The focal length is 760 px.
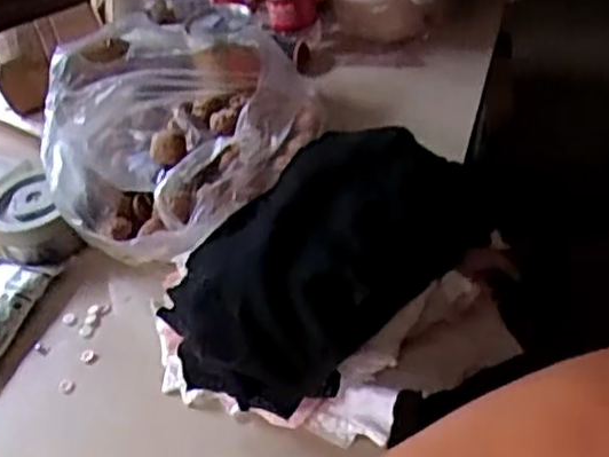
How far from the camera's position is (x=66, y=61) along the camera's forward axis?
72.8cm

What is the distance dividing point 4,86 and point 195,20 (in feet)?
0.840

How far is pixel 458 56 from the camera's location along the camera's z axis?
2.974 ft

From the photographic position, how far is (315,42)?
943 mm

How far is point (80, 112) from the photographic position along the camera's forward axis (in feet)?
2.507

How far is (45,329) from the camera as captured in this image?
695 mm

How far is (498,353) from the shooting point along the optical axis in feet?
2.034

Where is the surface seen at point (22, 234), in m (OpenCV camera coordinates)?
(-0.270, 0.005, 0.730)

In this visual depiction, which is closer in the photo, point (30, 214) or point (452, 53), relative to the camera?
point (30, 214)

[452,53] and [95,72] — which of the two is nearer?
[95,72]

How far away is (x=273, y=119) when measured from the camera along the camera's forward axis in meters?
0.751

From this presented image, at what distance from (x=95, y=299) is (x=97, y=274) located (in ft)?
0.100

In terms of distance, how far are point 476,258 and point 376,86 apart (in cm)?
32.3

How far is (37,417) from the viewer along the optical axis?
0.630 metres

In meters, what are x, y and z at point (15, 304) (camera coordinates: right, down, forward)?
(-0.260, 0.068, 0.690)

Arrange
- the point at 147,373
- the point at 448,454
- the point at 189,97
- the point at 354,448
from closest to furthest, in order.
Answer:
1. the point at 448,454
2. the point at 354,448
3. the point at 147,373
4. the point at 189,97

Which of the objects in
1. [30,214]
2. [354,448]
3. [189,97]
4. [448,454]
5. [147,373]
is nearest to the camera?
[448,454]

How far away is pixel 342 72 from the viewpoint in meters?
0.892

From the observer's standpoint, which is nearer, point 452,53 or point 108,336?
point 108,336

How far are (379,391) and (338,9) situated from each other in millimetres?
574

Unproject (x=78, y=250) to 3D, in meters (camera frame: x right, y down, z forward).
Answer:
(-0.219, 0.021, 0.739)

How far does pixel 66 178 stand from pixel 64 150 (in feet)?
0.085

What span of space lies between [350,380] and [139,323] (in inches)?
8.65
